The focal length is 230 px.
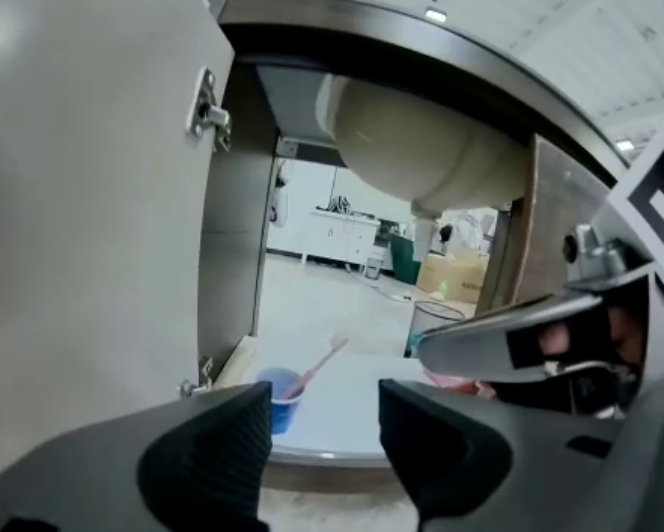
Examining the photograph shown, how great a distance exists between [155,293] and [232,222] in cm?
22.7

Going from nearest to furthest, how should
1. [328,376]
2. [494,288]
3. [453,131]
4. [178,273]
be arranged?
[178,273]
[453,131]
[328,376]
[494,288]

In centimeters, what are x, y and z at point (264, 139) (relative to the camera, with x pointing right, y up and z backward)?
(-13.9, 26.7, -43.1)

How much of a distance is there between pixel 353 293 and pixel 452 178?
6.081 feet

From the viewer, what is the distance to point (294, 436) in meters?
0.270

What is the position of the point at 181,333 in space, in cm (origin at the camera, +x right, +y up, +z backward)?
(-13.8, -6.2, -17.9)

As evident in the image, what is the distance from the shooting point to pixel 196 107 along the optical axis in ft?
0.476

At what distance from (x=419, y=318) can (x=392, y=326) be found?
50.2 centimetres

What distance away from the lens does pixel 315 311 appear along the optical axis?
57.16 inches

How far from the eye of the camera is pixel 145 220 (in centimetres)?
11.9

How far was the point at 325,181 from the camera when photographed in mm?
3696

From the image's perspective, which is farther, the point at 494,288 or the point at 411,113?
the point at 494,288

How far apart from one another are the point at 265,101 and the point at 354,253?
9.786ft

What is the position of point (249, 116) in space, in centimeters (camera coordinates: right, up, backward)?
(-12.9, 24.0, -31.4)

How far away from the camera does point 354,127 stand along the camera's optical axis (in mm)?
343

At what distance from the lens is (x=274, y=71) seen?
0.303 meters

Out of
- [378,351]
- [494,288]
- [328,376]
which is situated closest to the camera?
[328,376]

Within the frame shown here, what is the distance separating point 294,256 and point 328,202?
1082 millimetres

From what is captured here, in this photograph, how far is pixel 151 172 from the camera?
0.379ft

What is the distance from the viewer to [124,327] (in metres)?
0.107

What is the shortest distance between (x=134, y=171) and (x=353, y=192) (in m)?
3.948

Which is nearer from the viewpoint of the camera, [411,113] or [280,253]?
[411,113]

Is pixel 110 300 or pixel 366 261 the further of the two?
pixel 366 261
